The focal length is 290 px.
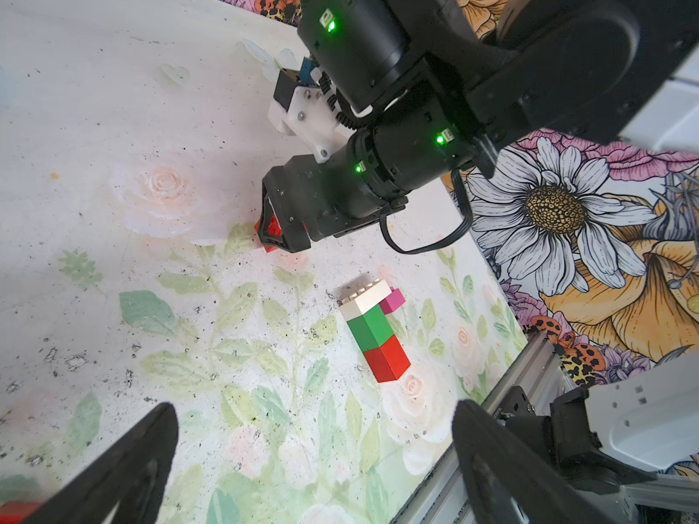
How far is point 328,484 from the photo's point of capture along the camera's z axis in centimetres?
28.1

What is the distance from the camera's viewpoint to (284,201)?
0.236m

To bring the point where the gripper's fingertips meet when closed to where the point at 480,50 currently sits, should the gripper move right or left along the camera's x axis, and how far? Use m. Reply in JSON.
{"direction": "right", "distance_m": 0.071}

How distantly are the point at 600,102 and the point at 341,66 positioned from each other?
12.4 centimetres

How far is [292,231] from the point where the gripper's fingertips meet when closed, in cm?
16.5

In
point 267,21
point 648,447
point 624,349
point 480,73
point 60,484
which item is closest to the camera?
point 480,73

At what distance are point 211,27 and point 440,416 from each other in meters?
0.617

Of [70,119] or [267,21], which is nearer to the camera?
[70,119]

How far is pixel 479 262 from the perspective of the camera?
0.629m

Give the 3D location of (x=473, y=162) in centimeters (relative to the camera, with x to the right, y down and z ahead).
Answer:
(7.7, -5.9, 19.3)

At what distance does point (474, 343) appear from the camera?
0.512 m

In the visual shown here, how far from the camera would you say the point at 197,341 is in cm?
25.3

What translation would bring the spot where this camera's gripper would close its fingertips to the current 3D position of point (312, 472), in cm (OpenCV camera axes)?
(-2.6, 13.5, 18.0)

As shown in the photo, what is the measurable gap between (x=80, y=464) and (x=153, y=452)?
0.591 feet

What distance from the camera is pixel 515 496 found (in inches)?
3.00

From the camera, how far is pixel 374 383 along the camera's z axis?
358mm

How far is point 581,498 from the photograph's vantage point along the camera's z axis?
0.218ft

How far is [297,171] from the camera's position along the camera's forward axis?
0.227 meters

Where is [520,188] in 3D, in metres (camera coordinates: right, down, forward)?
(0.357, -0.147, 0.660)

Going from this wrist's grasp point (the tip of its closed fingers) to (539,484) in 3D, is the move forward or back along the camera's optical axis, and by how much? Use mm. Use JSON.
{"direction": "back", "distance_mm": 27}

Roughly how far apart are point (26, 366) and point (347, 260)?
31.9cm

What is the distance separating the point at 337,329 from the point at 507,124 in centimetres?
26.2

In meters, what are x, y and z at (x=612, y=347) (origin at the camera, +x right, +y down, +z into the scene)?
(0.492, 0.150, 0.616)

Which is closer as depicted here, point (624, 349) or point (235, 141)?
point (235, 141)

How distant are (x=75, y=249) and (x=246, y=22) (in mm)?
454

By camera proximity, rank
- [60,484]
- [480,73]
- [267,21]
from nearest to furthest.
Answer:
1. [480,73]
2. [60,484]
3. [267,21]

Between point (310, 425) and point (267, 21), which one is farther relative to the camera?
point (267, 21)
